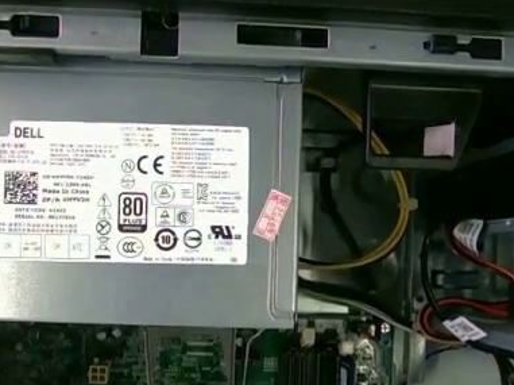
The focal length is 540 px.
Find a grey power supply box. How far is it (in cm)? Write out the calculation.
Position in the image: (93, 192)
Edge pixels: (77, 322), (86, 63)
Size in pixels = √((86 − 77)² + (322 − 63)²) = 259 px
True size ≈ 7.9 cm
Depth = focal length × true size / size in pixels = 540 × 7.9 / 259 = 16.5 cm
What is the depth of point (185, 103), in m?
0.164
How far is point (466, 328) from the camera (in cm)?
23.5
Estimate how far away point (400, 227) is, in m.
0.249
